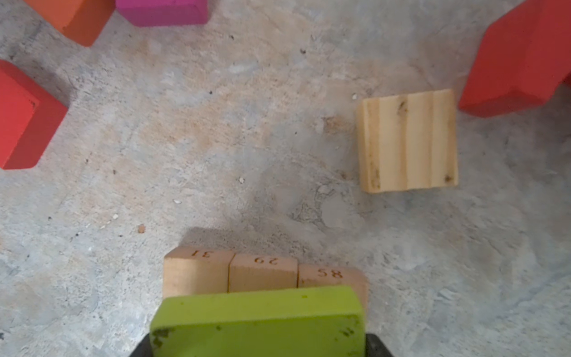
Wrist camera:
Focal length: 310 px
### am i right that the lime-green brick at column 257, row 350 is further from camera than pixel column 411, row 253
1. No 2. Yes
1

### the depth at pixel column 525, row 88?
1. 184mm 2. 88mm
2

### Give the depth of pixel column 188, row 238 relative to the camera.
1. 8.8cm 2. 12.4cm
2

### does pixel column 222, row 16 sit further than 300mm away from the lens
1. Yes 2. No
2

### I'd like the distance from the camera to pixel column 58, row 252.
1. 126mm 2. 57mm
1

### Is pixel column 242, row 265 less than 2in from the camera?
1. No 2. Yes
1

